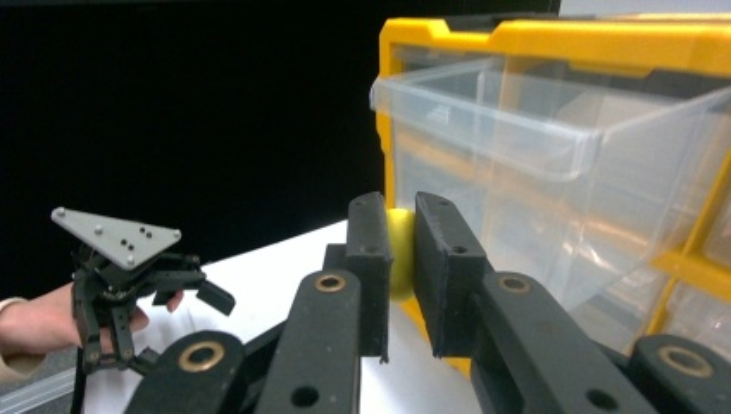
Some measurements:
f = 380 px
- The point at (333, 78) is how far from the camera (inches)? A rough figure will do.
= 50
- The point at (256, 202) and the point at (550, 185): which is further from the camera?
= point at (256, 202)
- Depth reading at the point at (712, 88) (inches)? A rough figure will do.
= 6
